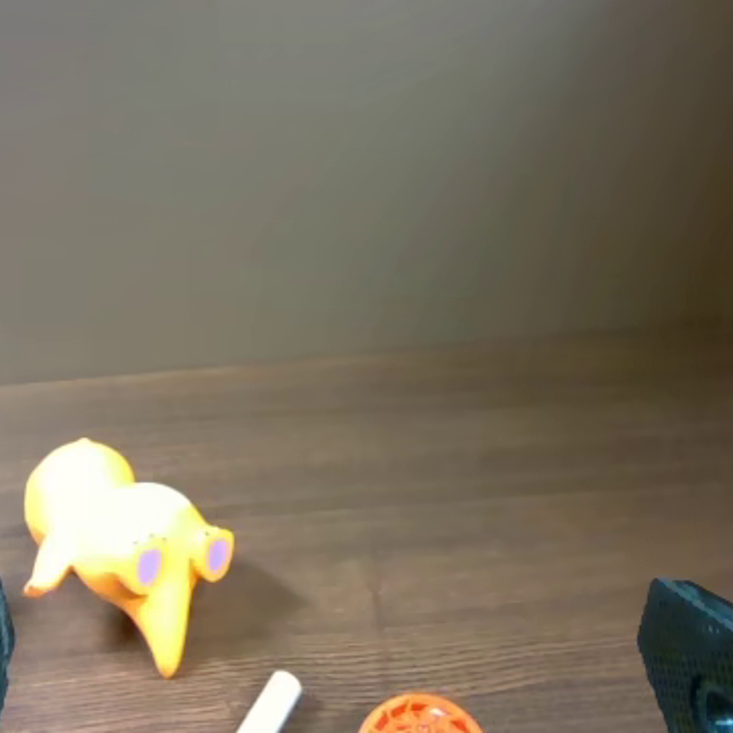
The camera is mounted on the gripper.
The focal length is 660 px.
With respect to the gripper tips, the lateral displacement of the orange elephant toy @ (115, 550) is 107 millimetres to the left.
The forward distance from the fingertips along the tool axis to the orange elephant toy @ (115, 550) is 171 millimetres.
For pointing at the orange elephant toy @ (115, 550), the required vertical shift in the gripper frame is down.
